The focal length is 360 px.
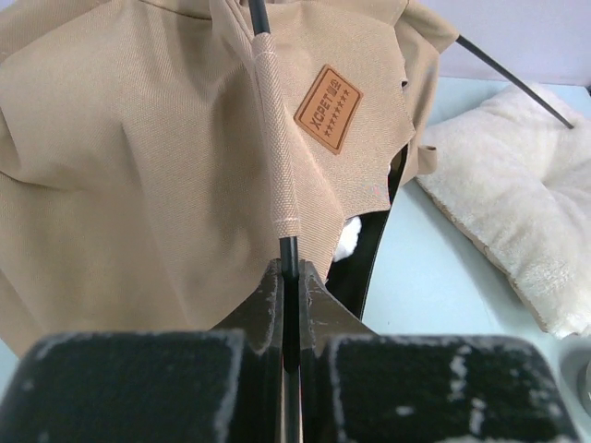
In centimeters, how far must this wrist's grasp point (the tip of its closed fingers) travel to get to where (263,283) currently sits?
3.8

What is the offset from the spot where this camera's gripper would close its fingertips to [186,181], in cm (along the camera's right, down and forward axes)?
(-5.3, -3.9, 2.5)

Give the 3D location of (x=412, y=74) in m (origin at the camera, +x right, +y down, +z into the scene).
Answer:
(0.091, -0.120, 0.286)

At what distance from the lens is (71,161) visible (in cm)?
18.0

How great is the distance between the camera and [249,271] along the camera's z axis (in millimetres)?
173

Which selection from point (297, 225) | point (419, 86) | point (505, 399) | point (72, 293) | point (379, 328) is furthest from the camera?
point (379, 328)

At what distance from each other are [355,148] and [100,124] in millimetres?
137

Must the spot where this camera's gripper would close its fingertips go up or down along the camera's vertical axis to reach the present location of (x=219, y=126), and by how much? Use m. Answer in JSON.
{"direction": "up", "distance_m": 0.067}

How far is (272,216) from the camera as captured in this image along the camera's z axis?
0.127 meters

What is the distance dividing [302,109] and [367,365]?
191 millimetres

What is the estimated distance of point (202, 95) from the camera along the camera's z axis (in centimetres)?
18.1

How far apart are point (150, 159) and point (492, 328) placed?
0.514 m

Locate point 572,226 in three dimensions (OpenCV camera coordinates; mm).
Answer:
(359, 3, 469)

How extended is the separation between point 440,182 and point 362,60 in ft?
1.104

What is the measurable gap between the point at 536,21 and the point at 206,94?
0.719 meters

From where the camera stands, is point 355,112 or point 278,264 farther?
point 355,112

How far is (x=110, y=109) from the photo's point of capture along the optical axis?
0.172m

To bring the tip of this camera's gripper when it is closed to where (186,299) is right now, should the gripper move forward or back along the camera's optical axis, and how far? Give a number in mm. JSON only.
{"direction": "forward", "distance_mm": 27}

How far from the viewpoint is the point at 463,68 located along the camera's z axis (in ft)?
2.351

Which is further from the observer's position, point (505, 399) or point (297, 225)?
point (297, 225)

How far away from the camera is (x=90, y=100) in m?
0.173

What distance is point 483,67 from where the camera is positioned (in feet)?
2.373

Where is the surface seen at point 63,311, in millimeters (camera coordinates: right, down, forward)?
(-132, 49, 200)

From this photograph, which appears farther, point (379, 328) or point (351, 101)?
point (379, 328)

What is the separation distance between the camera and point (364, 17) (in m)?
0.247

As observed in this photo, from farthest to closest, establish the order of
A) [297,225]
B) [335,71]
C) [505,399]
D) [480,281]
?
1. [480,281]
2. [335,71]
3. [297,225]
4. [505,399]

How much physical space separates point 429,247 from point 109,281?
457 mm
